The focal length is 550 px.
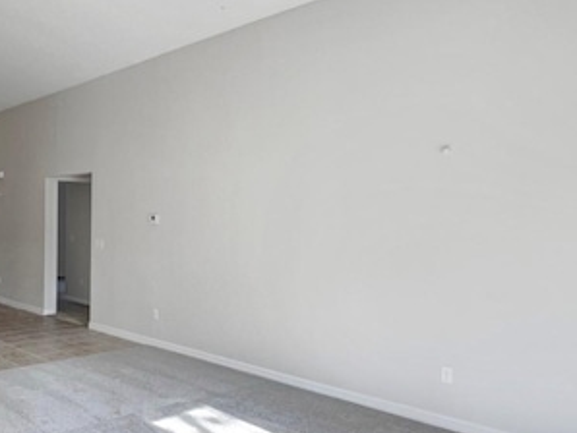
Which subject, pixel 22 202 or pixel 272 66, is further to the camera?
pixel 22 202

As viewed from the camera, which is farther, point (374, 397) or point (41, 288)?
point (41, 288)

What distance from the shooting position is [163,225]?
5.74m

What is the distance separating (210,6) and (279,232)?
2.01 metres

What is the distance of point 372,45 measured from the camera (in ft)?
14.4

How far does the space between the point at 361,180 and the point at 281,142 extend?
83 centimetres

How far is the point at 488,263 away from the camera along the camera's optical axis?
3.84 metres

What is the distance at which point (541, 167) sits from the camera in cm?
371

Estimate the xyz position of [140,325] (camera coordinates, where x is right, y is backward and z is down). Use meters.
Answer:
(-1.69, -5.95, 1.24)

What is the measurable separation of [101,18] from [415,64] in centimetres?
282

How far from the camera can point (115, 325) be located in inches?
244

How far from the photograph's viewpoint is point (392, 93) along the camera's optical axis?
169 inches

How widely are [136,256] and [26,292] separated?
2.66 meters

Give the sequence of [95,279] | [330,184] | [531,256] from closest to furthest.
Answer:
[531,256] < [330,184] < [95,279]

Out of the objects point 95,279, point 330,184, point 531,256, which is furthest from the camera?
point 95,279

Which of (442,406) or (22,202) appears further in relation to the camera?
(22,202)

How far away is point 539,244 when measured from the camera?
3684 millimetres

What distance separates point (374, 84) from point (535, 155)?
1209 millimetres

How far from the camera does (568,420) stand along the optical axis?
3536 millimetres

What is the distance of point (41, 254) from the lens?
717 centimetres

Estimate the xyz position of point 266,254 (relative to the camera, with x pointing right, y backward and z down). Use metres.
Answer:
(-0.24, -4.91, 0.34)

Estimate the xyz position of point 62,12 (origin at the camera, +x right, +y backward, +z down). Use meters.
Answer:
(-2.12, -4.95, -1.91)

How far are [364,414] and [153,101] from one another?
3767mm
